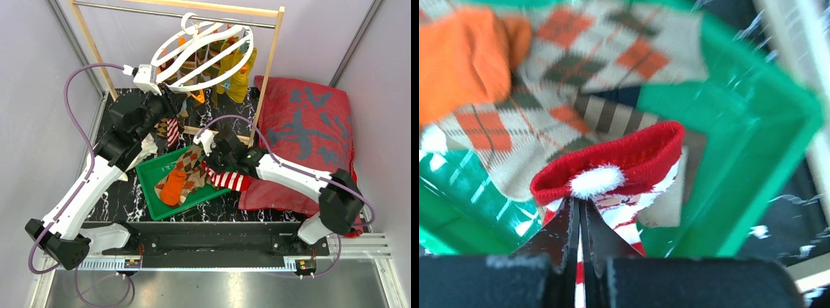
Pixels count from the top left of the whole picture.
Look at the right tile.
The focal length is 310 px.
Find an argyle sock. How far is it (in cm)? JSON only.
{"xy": [588, 58], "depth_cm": 25.4}
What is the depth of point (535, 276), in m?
0.041
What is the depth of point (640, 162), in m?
0.133
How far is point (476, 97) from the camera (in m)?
0.217
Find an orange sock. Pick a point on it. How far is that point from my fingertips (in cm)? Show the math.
Where the fingertips would meet: at (580, 204), depth ≈ 14.9 cm
Orange sock: at (423, 73), depth ≈ 22.3 cm
Forward = object depth - fingertip depth = 22.3 - 14.9 = 7.4 cm
Right of the fingertips ≈ -11.5 cm
Down from the fingertips ≈ -8.5 cm
Distance = √(forward² + right² + down²) = √(7.4² + (-11.5)² + (-8.5)²) = 16.1 cm
